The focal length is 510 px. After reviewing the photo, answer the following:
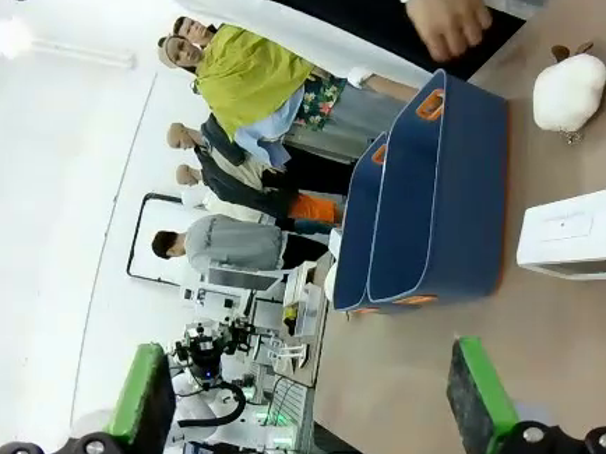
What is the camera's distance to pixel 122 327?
4.823m

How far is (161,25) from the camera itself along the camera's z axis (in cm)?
497.6

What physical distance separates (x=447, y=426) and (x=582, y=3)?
1.678ft

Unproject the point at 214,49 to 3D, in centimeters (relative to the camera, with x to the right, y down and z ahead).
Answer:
(-40.5, -78.4, 215.0)

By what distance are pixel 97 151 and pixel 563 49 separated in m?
5.264

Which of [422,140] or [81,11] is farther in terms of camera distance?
[81,11]

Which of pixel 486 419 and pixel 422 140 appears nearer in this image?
pixel 486 419

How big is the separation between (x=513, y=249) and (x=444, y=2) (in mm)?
292

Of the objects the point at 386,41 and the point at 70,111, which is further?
the point at 70,111

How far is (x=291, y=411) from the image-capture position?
2.304 meters

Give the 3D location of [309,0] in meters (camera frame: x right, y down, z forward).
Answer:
(0.005, -0.322, 0.675)

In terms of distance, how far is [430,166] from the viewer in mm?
745

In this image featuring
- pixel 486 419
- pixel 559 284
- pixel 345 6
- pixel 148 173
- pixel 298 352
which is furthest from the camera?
pixel 148 173

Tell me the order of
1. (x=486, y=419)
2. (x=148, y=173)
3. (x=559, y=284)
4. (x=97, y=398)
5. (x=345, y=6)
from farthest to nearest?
(x=148, y=173), (x=97, y=398), (x=345, y=6), (x=559, y=284), (x=486, y=419)

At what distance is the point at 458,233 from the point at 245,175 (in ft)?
8.642

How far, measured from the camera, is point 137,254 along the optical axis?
5023 millimetres

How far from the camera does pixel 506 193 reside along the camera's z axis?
54.5cm

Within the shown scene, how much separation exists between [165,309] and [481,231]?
4.843 metres

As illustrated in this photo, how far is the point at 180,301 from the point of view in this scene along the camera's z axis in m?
5.098

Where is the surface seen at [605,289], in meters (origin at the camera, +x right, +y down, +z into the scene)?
(0.243, 0.053, 0.358)

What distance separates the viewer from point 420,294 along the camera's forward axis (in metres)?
0.540

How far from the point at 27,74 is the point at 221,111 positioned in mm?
3953

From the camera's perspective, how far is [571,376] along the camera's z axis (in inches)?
14.72
